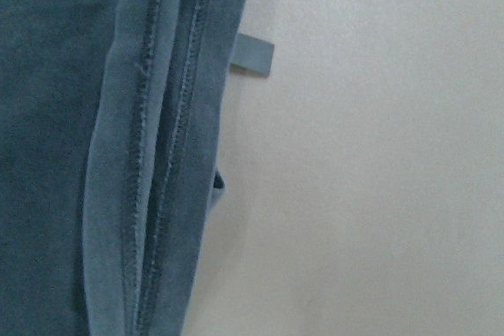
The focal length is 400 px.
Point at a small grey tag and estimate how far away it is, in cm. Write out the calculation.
Location: (252, 52)
Edges: (248, 69), (258, 39)
Apparent size = sqrt((258 - 248)^2 + (69 - 39)^2) = 32 px
True size: about 1.5 cm
Distance = focal length * true size / apparent size = 400 * 1.5 / 32 = 18.8 cm
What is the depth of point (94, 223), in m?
0.17
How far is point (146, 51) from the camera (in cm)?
17.6
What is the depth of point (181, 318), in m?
0.18
